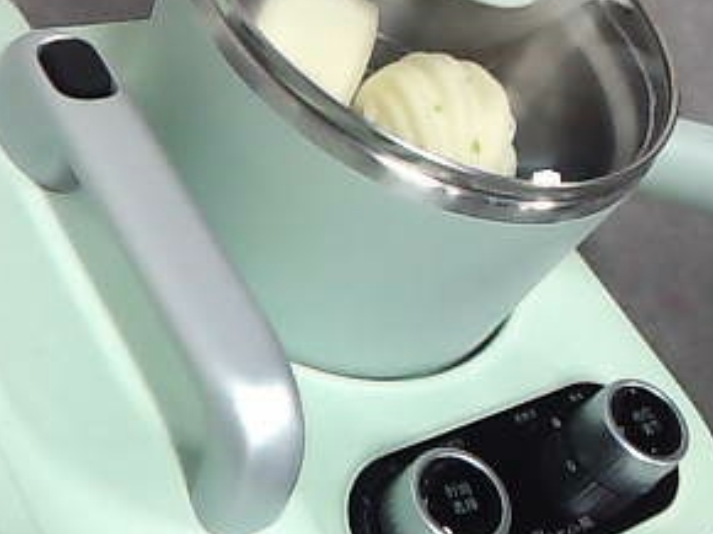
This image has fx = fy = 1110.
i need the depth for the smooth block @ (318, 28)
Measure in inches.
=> It's roughly 13.5 in from the lens.
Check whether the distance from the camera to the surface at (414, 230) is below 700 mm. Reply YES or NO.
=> YES.
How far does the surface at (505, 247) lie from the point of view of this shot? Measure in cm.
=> Approximately 31.0 cm.
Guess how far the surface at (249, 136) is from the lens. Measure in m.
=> Close to 0.300 m.
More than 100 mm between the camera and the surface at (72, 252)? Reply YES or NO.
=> YES.
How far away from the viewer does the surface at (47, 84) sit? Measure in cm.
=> The camera is 28.0 cm from the surface at (47, 84).
